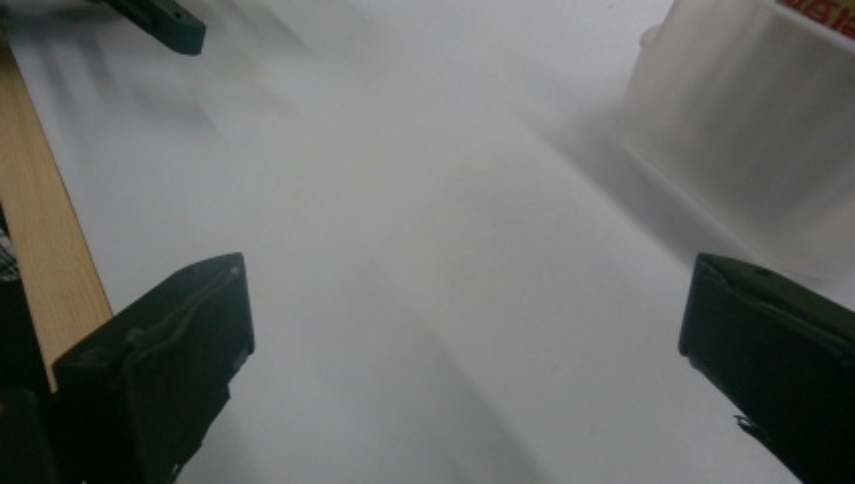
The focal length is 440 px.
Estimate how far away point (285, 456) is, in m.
0.150
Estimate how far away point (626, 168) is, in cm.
23.5
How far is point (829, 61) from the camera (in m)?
0.144
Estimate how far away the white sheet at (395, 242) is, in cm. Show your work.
Actual size ~ 29.3 cm
Opposite edges: (89, 242), (722, 242)
Apparent size = 722 - 89 = 633 px
Distance = focal length * actual size / apparent size = 440 * 29.3 / 633 = 20.4 cm
